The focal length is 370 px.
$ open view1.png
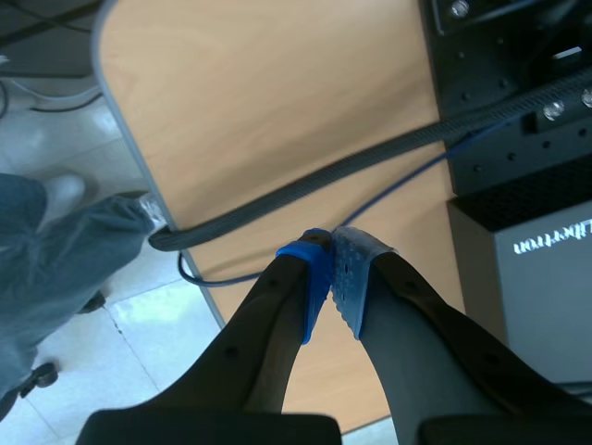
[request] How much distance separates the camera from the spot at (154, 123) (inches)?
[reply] 11.2 in
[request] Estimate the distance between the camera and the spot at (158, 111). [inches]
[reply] 11.1 in
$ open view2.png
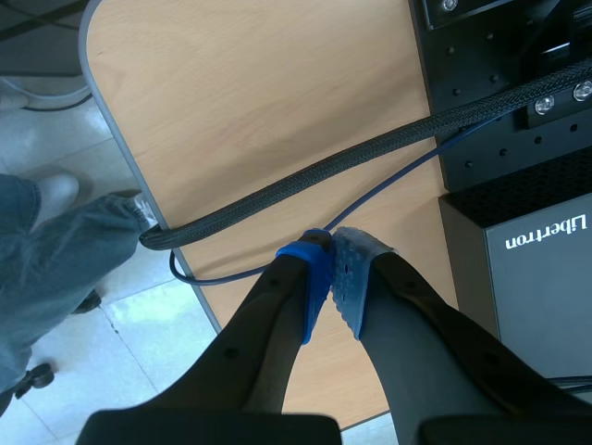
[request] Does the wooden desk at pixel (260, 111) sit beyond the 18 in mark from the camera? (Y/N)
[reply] N
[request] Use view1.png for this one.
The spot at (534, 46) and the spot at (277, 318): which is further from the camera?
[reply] The spot at (534, 46)
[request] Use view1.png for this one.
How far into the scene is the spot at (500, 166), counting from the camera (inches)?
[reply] 12.0 in
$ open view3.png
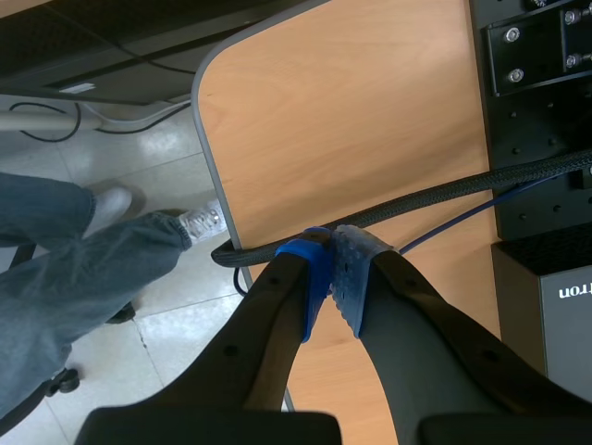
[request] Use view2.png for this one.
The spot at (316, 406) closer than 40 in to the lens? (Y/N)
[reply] Y
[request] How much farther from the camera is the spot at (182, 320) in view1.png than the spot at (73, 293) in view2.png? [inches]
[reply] 17.1 in
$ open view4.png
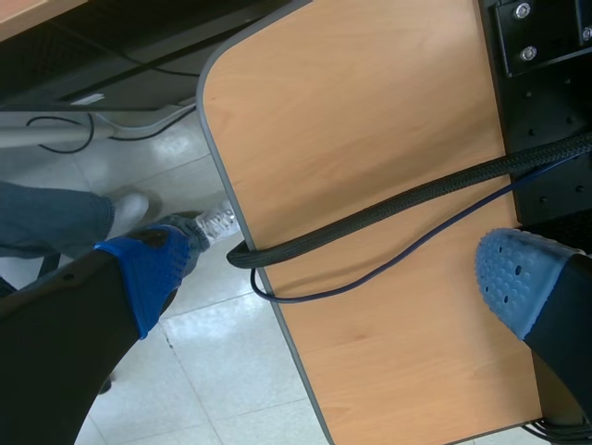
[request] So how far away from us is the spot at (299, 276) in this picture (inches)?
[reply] 14.0 in
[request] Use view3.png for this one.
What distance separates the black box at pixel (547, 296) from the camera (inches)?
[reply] 10.7 in
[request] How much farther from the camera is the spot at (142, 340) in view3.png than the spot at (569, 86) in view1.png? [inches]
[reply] 38.9 in
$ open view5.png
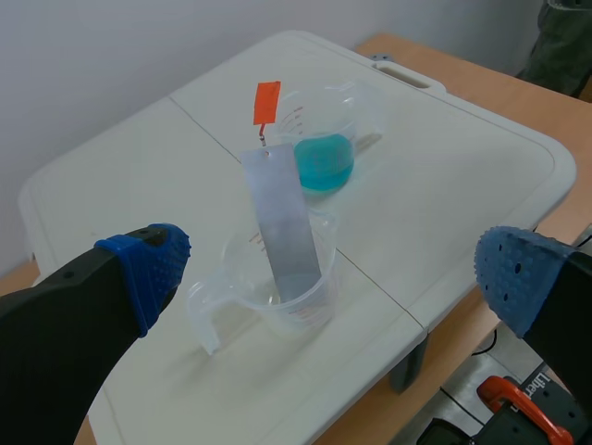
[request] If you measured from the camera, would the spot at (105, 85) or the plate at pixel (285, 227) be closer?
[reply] The plate at pixel (285, 227)
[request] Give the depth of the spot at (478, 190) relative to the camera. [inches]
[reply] 15.2 in
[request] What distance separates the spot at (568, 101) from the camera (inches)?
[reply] 28.2 in
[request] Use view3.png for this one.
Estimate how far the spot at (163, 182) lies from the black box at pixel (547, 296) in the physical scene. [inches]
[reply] 40.7 in
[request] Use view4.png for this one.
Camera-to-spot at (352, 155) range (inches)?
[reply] 12.6 in
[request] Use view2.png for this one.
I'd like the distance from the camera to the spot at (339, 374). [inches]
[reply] 15.2 in
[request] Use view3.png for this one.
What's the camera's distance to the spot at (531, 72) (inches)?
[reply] 11.3 in
